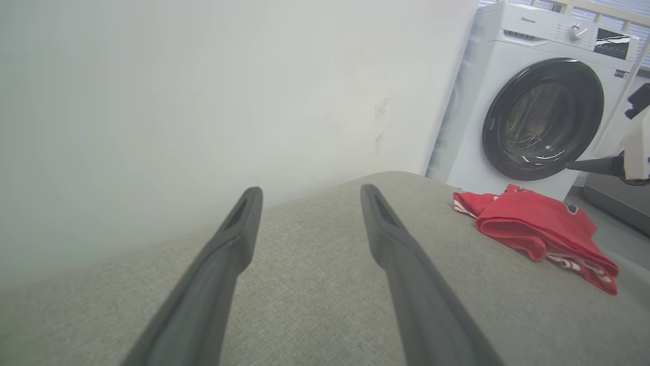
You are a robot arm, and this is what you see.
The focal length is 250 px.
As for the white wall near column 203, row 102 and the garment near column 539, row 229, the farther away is the white wall.
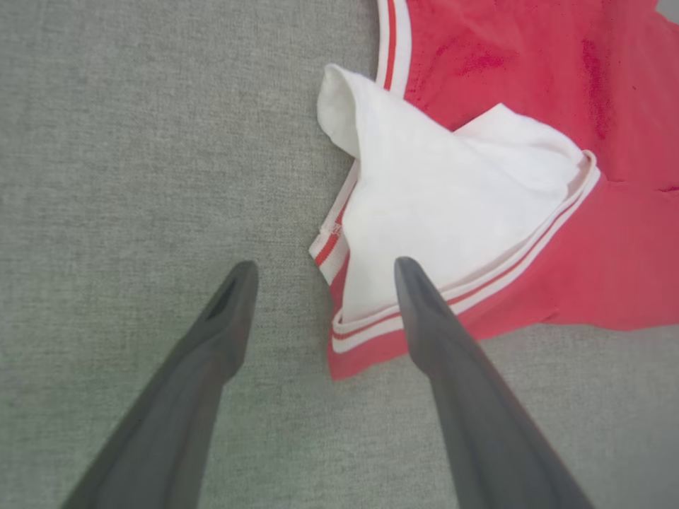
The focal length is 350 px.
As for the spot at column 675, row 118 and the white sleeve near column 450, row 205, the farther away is the spot at column 675, row 118.
